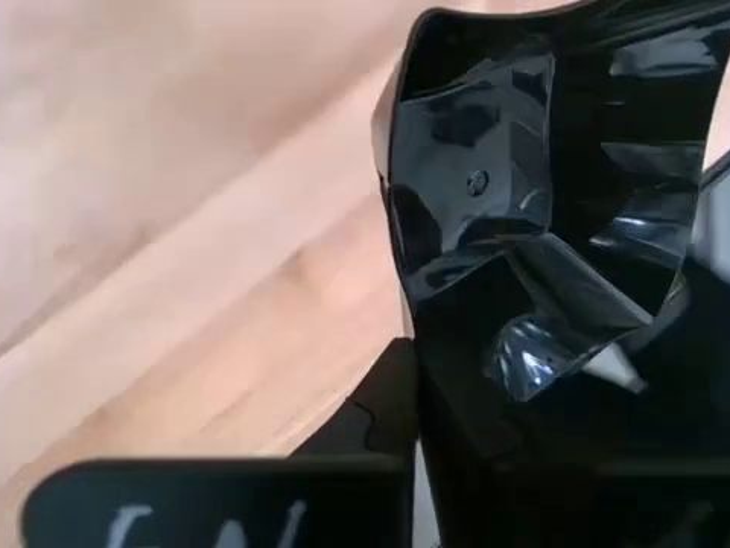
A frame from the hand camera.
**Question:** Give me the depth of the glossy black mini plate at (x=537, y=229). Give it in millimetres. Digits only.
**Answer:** 133

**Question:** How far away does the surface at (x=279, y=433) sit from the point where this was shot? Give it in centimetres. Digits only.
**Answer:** 28.2

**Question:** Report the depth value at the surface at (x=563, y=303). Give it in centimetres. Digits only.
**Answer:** 13.0

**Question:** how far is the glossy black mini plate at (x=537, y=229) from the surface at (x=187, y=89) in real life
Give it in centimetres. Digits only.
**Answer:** 13.8

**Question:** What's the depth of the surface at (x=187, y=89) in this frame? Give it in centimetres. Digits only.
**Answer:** 18.7

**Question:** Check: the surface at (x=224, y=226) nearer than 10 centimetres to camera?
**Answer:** No

